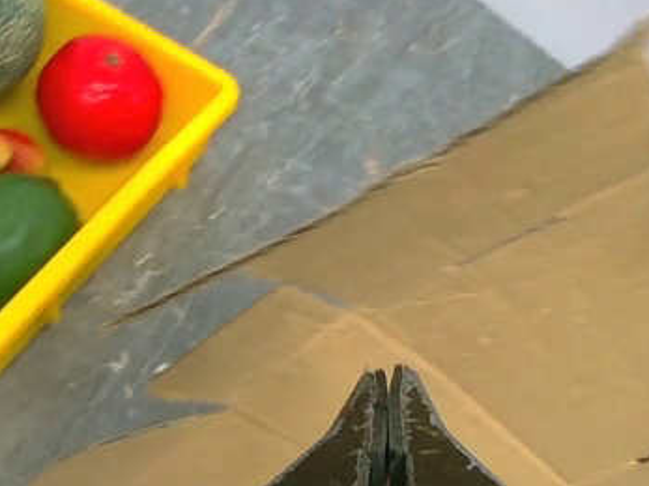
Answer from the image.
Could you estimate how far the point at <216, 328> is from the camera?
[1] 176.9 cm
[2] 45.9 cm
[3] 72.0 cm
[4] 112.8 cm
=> 2
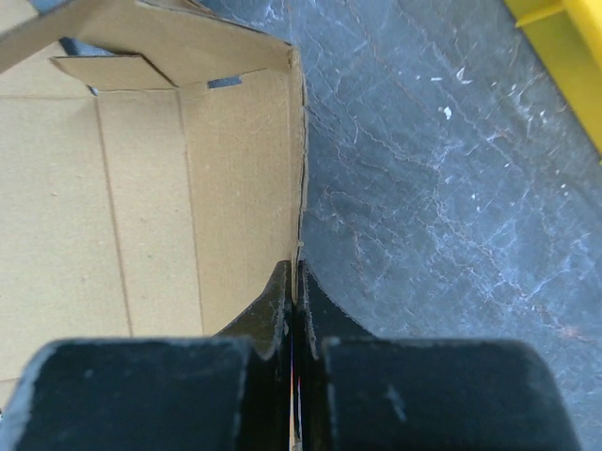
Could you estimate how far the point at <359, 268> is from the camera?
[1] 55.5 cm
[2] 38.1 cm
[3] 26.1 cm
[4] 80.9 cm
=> 3
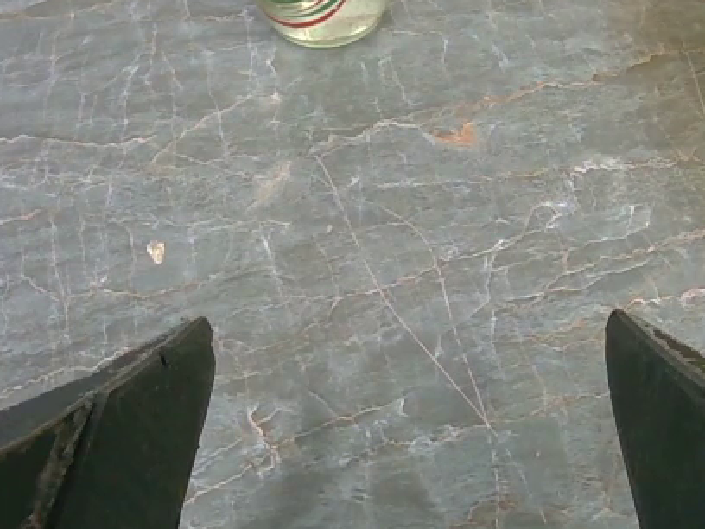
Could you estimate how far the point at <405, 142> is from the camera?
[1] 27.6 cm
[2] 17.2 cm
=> 1
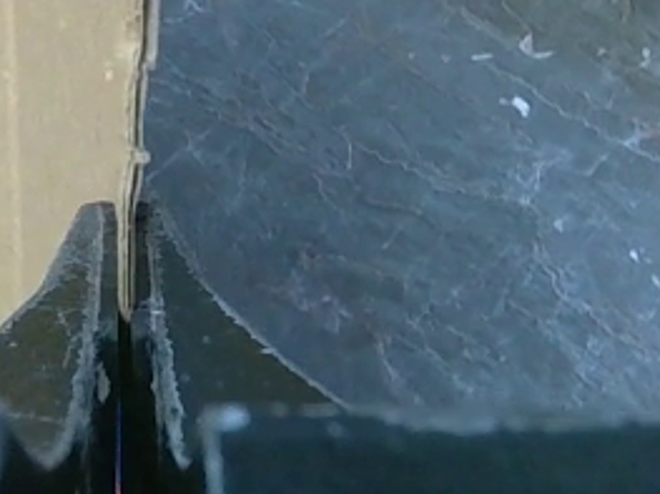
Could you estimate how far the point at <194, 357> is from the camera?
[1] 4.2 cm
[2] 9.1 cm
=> 2
